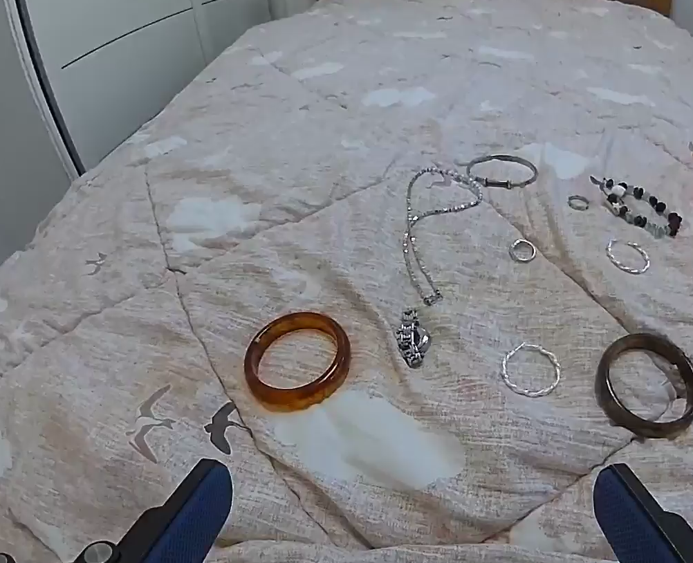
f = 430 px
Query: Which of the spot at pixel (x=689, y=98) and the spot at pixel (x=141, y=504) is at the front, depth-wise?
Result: the spot at pixel (x=141, y=504)
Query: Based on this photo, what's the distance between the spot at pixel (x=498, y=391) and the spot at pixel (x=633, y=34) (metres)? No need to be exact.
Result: about 1.27 m
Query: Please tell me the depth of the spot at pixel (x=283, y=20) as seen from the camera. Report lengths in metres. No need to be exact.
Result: about 1.20 m
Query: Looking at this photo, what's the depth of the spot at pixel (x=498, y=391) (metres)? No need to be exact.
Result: about 0.23 m
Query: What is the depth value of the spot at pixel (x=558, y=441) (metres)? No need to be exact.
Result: about 0.20 m
